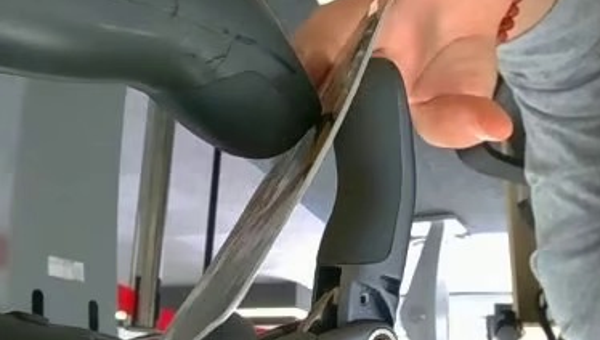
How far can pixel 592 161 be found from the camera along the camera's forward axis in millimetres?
449

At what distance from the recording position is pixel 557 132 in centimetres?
45.3

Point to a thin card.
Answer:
[295,177]

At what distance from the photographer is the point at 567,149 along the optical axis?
1.491 feet

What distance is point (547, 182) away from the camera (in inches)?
18.50
